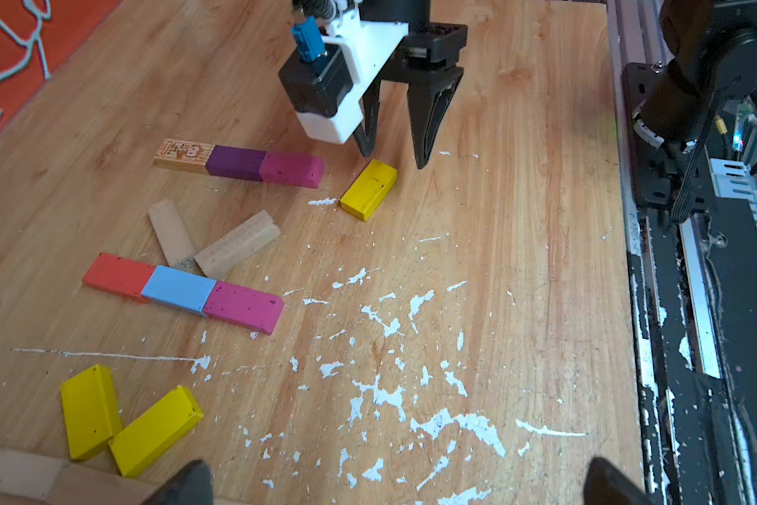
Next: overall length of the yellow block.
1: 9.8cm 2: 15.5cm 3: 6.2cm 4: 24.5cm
3
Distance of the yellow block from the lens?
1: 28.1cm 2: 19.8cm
1
